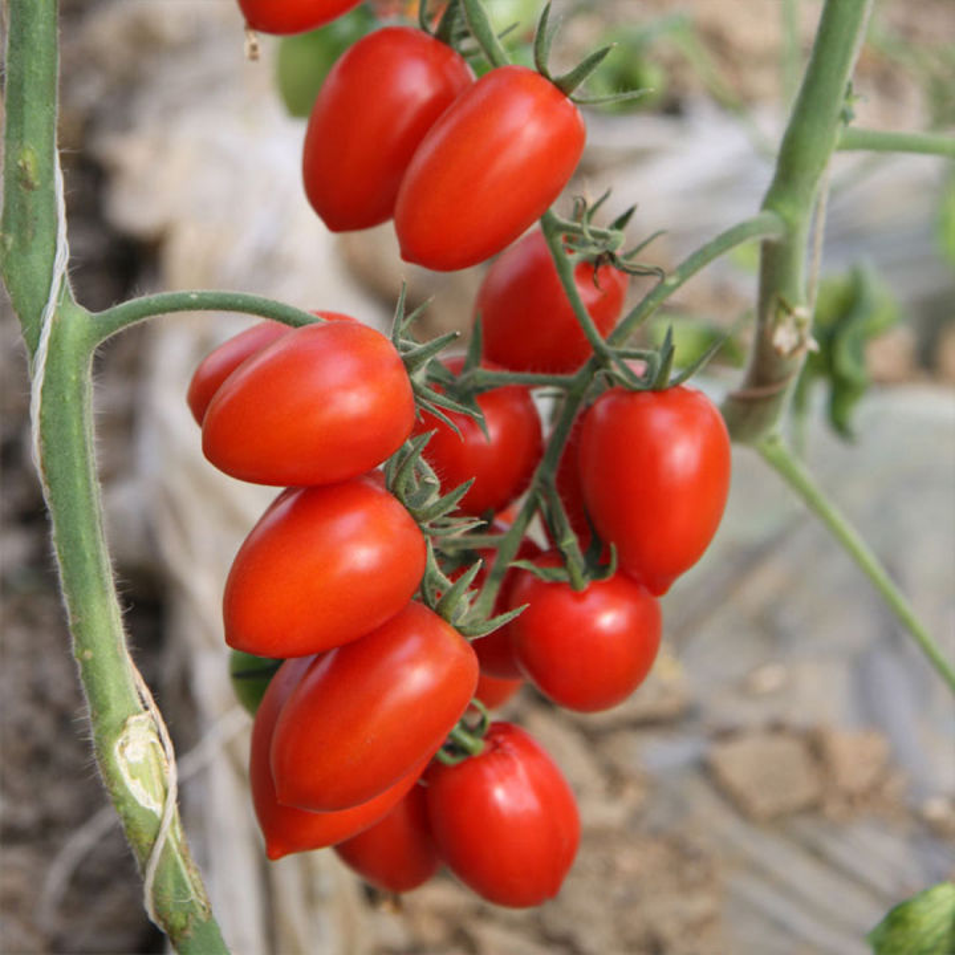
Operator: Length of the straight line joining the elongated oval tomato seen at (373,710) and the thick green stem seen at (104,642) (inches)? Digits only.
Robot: 2.0
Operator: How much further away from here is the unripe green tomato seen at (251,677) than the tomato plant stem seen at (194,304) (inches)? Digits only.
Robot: 2.9
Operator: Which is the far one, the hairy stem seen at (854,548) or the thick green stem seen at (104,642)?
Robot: hairy stem
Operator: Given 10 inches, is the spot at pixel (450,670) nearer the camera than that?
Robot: No.
